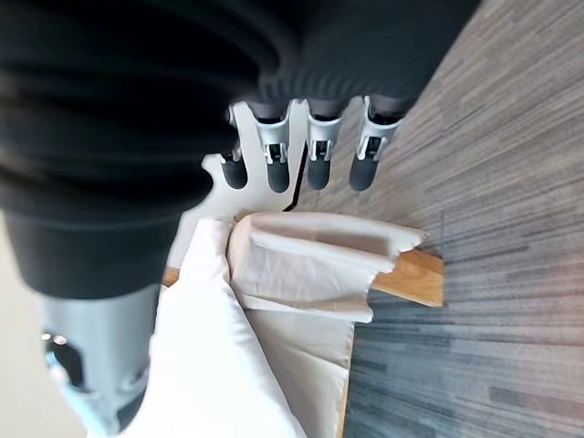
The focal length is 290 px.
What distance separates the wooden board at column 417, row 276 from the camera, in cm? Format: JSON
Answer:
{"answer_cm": 66.9}
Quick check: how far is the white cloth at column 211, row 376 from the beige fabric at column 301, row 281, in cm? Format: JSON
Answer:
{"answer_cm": 22.7}
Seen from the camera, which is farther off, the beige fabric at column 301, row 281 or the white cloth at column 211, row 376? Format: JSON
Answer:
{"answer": "beige fabric"}
